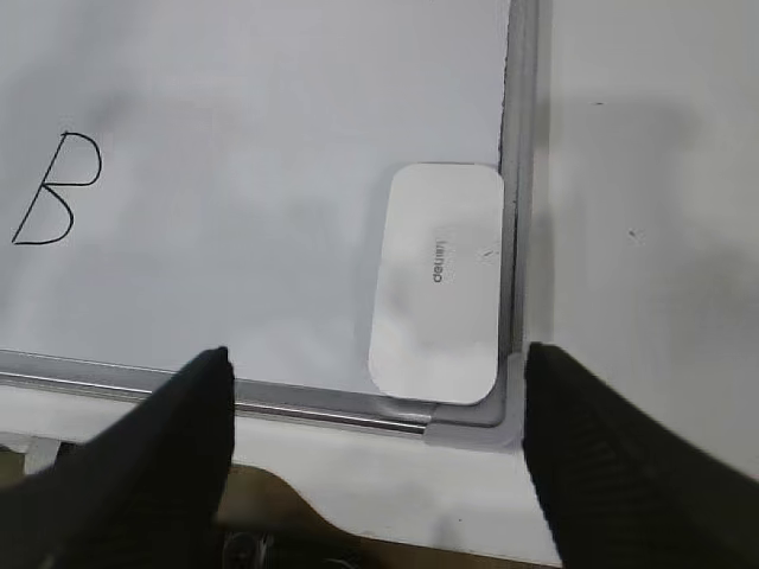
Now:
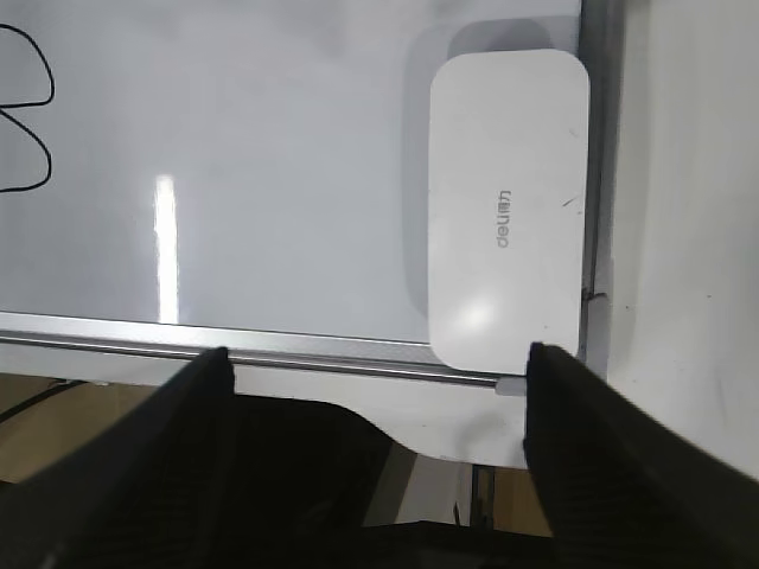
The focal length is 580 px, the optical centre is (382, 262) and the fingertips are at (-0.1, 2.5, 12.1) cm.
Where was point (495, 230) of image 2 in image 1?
[432, 268]
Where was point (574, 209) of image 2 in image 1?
[493, 259]
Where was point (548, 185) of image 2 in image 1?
[473, 241]
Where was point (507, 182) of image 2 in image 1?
[443, 233]
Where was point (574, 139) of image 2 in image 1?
[492, 214]
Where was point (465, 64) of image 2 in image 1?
[416, 169]
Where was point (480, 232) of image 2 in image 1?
[420, 270]
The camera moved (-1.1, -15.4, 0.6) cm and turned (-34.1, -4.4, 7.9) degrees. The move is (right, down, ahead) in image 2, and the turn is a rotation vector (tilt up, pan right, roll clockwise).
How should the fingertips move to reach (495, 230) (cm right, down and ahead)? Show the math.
Same point in image 1: (432, 268)
Lens distortion: small
With the camera's turn undone = (432, 268) rotated by (34.1, 4.4, -7.9) degrees = (466, -136)
Parallax in y = -136 - 230 = -366 px
Pixels from centre = -136 - 262 = -398 px
Depth = (focal length * move down - pixels from centre * move ahead) / parallax = (580 * (-15.4) - (-398) * 0.6) / (-366) = (-8932 - (-238.8)) / (-366) = -8693.2 / (-366) = 23.8 cm
Right of the camera = (x - centre x) * depth / focal length = (495 - 382) * 23.8 / 580 = 4.6 cm
Down from the camera = (y - centre y) * depth / focal length = (230 - 262) * 23.8 / 580 = -1.3 cm
Offset = (right, down, depth) - fingertips = (4.6, -1.3, 23.8) - (-0.1, 2.5, 12.1) = (4.7, -3.8, 11.7) cm
Between the fingers? no
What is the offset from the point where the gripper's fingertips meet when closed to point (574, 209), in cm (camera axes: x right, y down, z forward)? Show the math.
Same point in image 1: (493, 259)
Lens distortion: small
With the camera's turn undone = (493, 259) rotated by (34.1, 4.4, -7.9) degrees = (542, -164)
Parallax in y = -164 - 209 = -373 px
Pixels from centre = -164 - 262 = -426 px
Depth = (focal length * move down - pixels from centre * move ahead) / parallax = (580 * (-15.4) - (-426) * 0.6) / (-373) = (-8932 - (-255.6)) / (-373) = -8676.4 / (-373) = 23.3 cm
Right of the camera = (x - centre x) * depth / focal length = (574 - 382) * 23.3 / 580 = 7.7 cm
Down from the camera = (y - centre y) * depth / focal length = (209 - 262) * 23.3 / 580 = -2.1 cm
Offset = (right, down, depth) - fingertips = (7.7, -2.1, 23.3) - (-0.1, 2.5, 12.1) = (7.8, -4.6, 11.2) cm
Between the fingers? no
